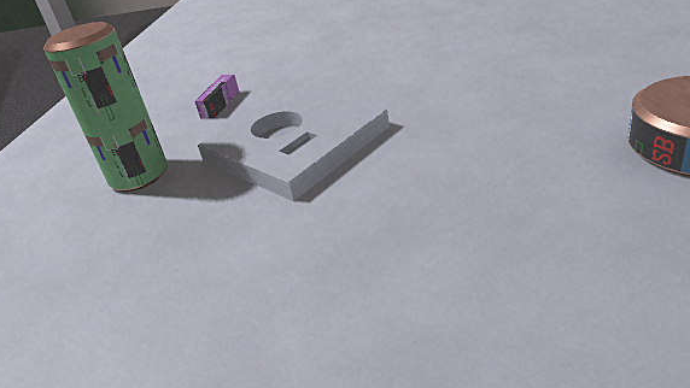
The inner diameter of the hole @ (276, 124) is 47 millimetres.
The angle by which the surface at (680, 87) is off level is 0°.
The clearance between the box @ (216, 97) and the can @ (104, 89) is 76 millimetres.
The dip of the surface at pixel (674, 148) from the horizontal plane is 90°.
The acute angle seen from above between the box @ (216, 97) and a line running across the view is 75°.
